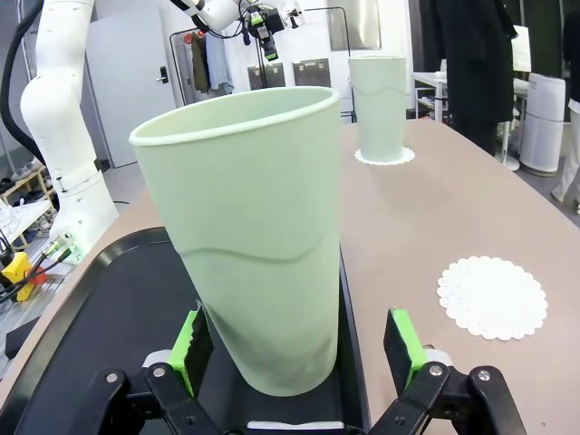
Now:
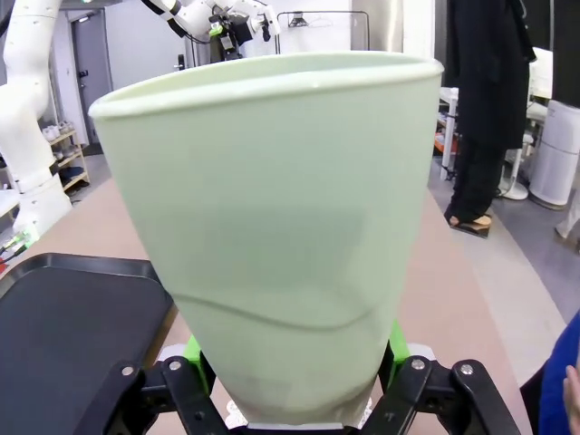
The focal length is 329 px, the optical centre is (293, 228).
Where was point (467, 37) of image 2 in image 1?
[451, 21]
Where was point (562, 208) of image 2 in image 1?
[553, 175]
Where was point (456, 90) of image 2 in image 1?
[441, 73]
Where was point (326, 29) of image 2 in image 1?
[305, 27]
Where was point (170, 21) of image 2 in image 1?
[194, 16]
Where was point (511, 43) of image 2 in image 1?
[493, 22]
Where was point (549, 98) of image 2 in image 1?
[529, 71]
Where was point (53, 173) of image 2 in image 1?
[98, 168]
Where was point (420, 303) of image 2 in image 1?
[523, 214]
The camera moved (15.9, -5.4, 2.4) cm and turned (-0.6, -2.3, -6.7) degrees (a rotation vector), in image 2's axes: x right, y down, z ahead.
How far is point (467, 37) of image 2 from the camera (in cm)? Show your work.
In image 1: (451, 21)
Lens distortion: too large to triangulate
Depth ≈ 143.5 cm
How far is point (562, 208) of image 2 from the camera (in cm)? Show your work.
In image 1: (553, 175)
Lens distortion: too large to triangulate
Depth ≈ 209.3 cm
